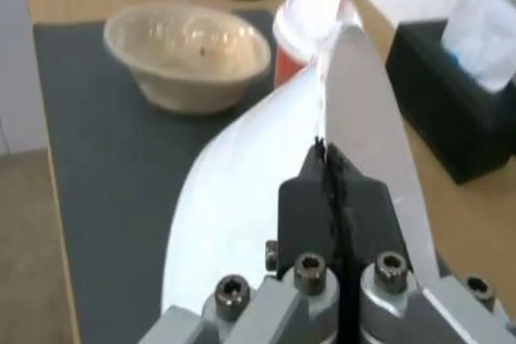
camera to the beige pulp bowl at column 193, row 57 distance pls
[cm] 56.7cm
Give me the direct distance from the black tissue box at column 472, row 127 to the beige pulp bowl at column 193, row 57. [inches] 16.1in
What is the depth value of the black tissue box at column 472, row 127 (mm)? 545mm
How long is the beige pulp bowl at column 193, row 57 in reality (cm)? 19.8cm
